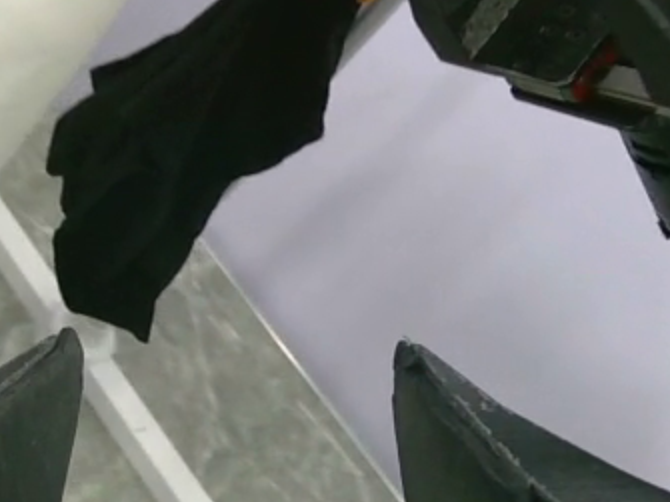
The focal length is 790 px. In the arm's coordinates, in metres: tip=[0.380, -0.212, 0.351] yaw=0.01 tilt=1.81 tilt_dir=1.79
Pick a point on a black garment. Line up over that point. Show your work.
Black garment: at (211, 107)
Spot straight below the gripper: below the picture
Gap right in the picture ≈ 0.002 m
Gap up in the picture ≈ 0.199 m
Picture right, in the arm's axes = (cos(yaw), sin(yaw)) = (cos(0.01), sin(0.01)) = (1.000, 0.010)
Picture up, in the arm's axes = (-sin(yaw), cos(yaw)) = (-0.010, 1.000)
Move = gap right × picture right + gap up × picture up = 0.002 × (1.000, 0.010) + 0.199 × (-0.010, 1.000) = (0.000, 0.199) m
New position = tip + move = (0.380, -0.212) + (0.000, 0.199) = (0.380, -0.013) m
Length of the move = √(0.000² + 0.199²) = 0.199 m
Lined up before the move (within 0.02 m)? 0.199 ≥ 0.02, so no
